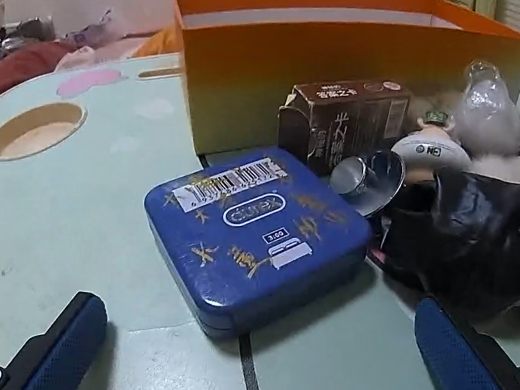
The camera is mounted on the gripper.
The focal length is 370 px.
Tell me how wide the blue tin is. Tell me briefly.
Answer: About 6 centimetres across.
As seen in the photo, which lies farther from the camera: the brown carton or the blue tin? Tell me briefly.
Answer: It would be the brown carton.
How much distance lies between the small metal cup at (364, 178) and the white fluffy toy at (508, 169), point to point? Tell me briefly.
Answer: roughly 7 centimetres
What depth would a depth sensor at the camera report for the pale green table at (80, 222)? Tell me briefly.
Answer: Somewhere near 15 centimetres.
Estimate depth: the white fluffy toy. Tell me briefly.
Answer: Maybe 13 centimetres.
